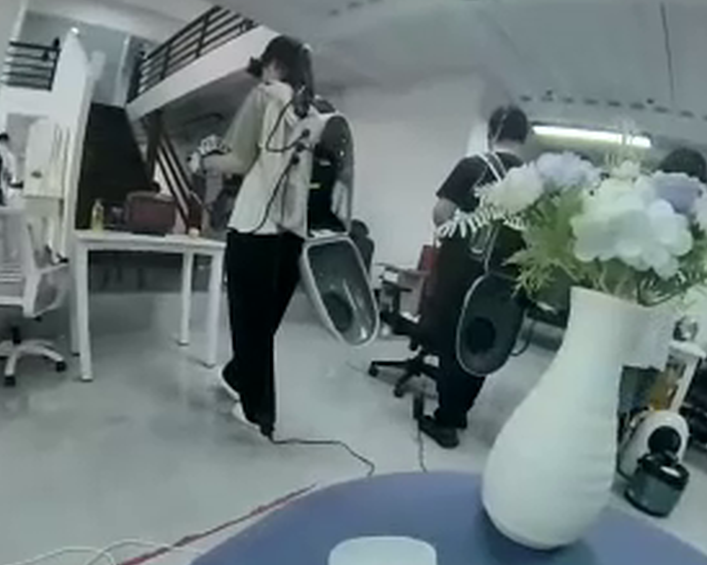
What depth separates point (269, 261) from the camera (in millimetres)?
1510

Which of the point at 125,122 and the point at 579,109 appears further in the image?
the point at 125,122

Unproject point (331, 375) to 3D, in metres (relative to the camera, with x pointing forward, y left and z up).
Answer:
(2.532, 0.151, -0.601)

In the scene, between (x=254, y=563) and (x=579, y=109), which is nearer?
(x=254, y=563)

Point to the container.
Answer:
[383, 563]

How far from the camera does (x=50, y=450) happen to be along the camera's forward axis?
3.969 ft

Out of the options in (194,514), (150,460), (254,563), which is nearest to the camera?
(254,563)

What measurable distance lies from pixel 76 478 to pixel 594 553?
4.924 ft

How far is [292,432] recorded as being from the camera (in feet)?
5.49

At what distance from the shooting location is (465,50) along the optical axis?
11.366ft

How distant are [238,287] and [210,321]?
3.065 feet

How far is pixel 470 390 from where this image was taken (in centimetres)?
183.8

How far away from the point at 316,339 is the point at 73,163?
3130 millimetres

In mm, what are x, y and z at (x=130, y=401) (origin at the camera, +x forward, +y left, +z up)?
(1706, 1082, -507)

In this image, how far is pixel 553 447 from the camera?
231mm

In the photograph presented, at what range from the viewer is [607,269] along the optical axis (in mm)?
234

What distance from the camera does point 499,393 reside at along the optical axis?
2.72 metres

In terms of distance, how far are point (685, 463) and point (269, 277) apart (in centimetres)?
285.1
